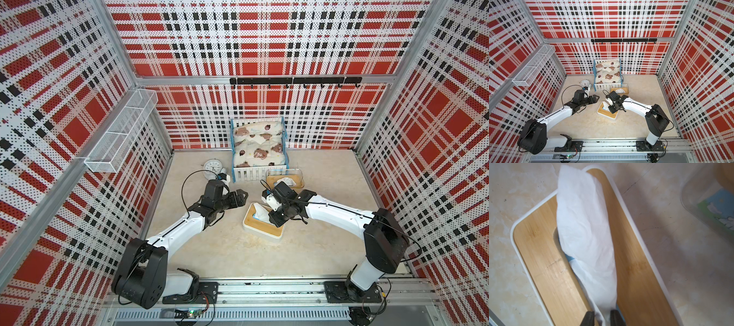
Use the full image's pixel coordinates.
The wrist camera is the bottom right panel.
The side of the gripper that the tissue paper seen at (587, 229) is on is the left.
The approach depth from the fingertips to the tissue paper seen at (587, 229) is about 14 mm.
